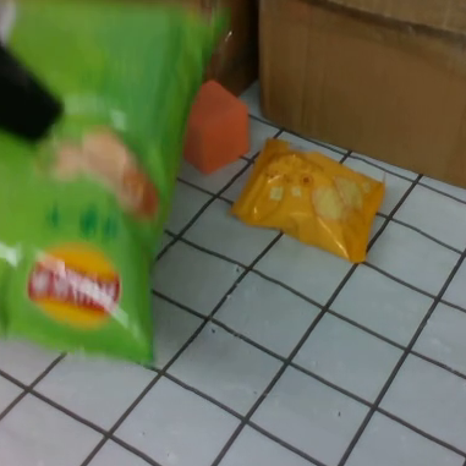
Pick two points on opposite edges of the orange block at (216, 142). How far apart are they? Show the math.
Actual span ≈ 4.9 cm
Edges: (212, 172), (226, 88)
Apparent span = sqrt((226 - 212)^2 + (172 - 88)^2) = 85 px
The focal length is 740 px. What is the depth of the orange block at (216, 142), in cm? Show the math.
Distance from the camera = focal length * actual span / apparent span = 740 * 4.9 / 85 = 42.7 cm
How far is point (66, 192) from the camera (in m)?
0.27
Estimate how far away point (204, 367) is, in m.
0.36
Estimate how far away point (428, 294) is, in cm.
39.6
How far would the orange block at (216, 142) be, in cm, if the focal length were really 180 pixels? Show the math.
Distance from the camera = focal length * actual span / apparent span = 180 * 4.9 / 85 = 10.4 cm
